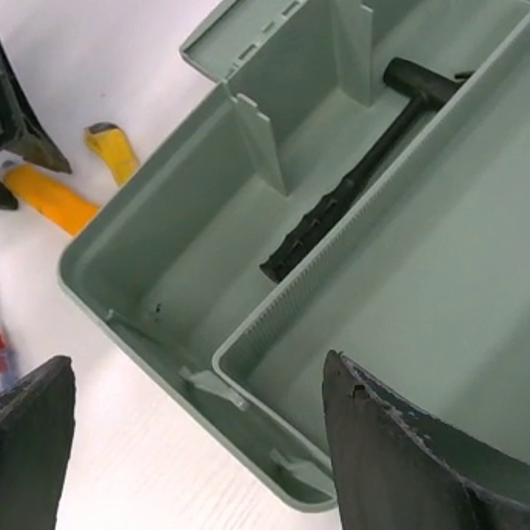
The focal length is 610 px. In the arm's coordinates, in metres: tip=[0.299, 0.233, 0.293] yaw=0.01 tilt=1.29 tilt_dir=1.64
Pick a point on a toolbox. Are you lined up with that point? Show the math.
Toolbox: at (515, 278)
Going straight down, the gripper lands at: (269, 460)
Offset right in the image ~ 0.123 m
Offset up in the image ~ 0.078 m
Image right, in the arm's axes = (cos(yaw), sin(yaw)) = (cos(0.01), sin(0.01)) = (1.000, 0.010)
Image up, in the arm's axes = (-sin(yaw), cos(yaw)) = (-0.010, 1.000)
Move = offset right * image right + offset up * image up = 0.123 * (1.000, 0.010) + 0.078 * (-0.010, 1.000) = (0.122, 0.079) m
New position = tip + move = (0.299, 0.233) + (0.122, 0.079) = (0.421, 0.312) m
Distance to move = sqrt(0.122**2 + 0.079**2) = 0.145 m
Lined up (within 0.02 m)? 0.145 >= 0.02, so no
